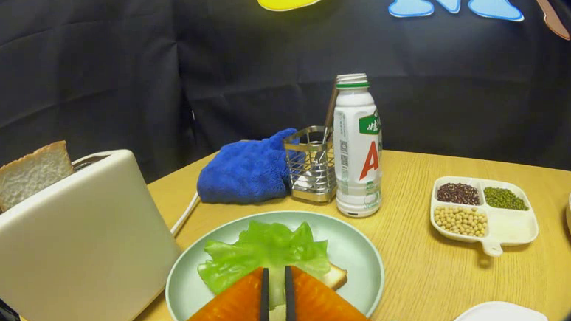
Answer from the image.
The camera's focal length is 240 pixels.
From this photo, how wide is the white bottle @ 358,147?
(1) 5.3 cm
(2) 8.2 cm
(1) 5.3 cm
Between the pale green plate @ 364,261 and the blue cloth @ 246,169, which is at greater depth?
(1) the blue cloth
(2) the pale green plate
(1) the blue cloth
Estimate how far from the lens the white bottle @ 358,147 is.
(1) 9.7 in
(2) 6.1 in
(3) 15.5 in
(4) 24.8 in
(1) 9.7 in
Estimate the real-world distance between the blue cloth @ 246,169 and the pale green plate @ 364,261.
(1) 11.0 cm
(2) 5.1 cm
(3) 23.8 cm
(3) 23.8 cm
